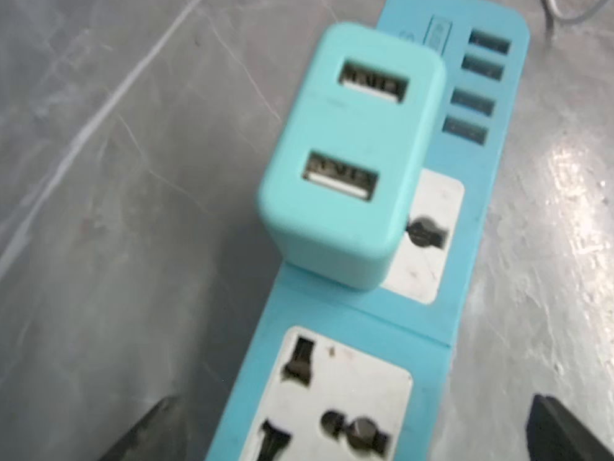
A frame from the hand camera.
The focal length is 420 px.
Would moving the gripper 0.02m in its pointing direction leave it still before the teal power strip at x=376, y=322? Nope
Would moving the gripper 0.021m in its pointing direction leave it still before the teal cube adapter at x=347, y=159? Nope
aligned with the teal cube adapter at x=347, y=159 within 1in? Nope
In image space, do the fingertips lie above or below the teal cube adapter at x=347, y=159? Below
